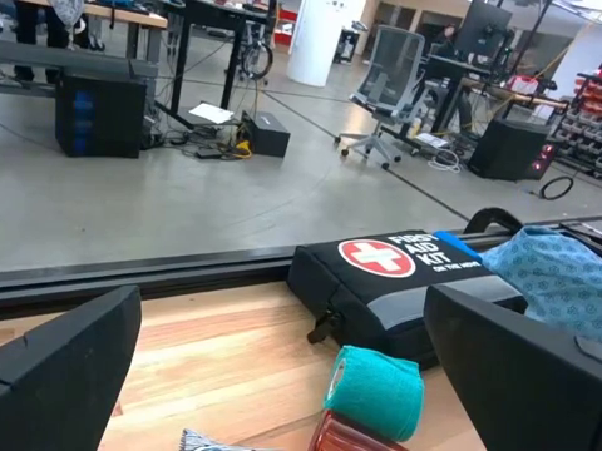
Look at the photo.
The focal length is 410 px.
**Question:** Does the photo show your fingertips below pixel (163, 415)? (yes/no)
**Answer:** No

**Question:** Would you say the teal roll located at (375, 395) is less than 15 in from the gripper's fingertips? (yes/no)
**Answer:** Yes

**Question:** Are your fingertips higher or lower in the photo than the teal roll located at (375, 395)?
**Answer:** Higher

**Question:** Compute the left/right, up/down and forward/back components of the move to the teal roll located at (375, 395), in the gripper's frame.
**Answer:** 2.7 in to the right, then 5.0 in down, then 4.1 in forward

